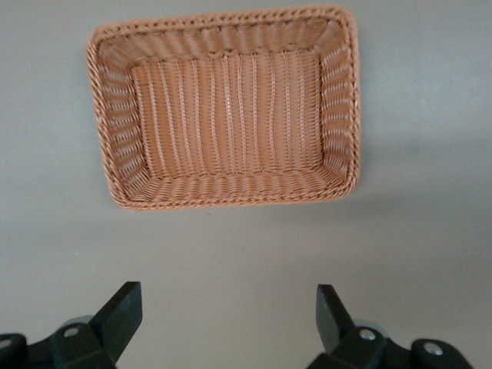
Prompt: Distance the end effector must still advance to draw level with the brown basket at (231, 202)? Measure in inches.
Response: About 10.0 inches along the axis.

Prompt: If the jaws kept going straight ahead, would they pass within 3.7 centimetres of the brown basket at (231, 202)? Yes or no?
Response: yes

